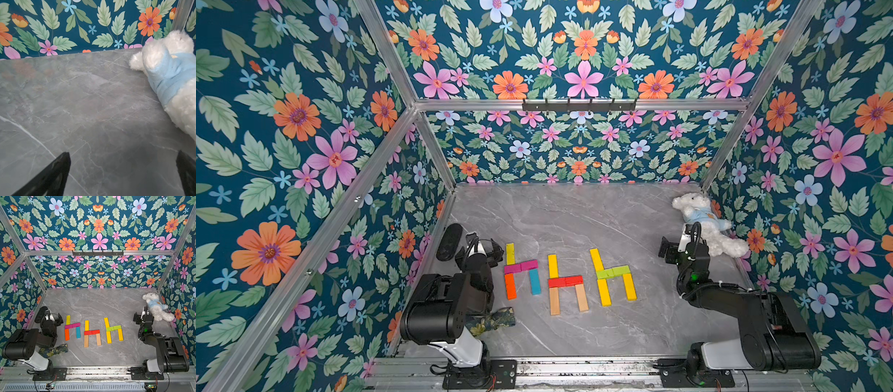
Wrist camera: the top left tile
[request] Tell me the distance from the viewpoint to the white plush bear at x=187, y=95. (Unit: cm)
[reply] 12.9 cm
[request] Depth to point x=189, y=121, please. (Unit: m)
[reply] 0.123 m
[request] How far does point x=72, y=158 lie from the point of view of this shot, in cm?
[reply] 19.3 cm
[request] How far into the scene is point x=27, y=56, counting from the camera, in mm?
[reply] 426 mm
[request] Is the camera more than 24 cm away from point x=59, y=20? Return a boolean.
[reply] True
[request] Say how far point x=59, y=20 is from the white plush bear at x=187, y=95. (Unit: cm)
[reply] 37.7 cm
